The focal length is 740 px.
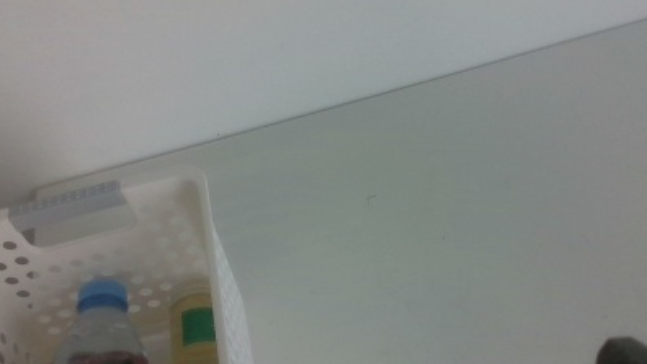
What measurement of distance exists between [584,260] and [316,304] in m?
0.206

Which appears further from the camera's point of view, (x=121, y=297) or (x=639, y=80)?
(x=639, y=80)

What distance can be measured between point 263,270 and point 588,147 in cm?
29.0

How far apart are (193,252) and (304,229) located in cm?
12.1

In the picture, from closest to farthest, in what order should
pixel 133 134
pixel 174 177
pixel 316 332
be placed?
pixel 174 177 → pixel 316 332 → pixel 133 134

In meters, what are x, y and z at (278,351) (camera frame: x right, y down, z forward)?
(-0.034, 0.127, 0.551)

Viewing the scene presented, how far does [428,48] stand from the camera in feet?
2.192

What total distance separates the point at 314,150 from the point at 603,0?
0.961ft

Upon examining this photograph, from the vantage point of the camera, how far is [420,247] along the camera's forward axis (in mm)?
585

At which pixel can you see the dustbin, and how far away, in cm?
[231,343], 41.9 cm

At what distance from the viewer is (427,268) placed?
0.571 m

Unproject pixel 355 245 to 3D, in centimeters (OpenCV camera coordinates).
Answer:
(2.6, 5.2, 59.8)

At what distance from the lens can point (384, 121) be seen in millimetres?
684

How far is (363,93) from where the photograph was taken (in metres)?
0.698

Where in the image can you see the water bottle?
[98, 333]

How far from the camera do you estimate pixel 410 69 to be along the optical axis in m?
0.684

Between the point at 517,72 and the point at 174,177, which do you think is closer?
the point at 174,177

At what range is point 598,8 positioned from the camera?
673 mm

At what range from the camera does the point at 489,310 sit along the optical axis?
21.11 inches
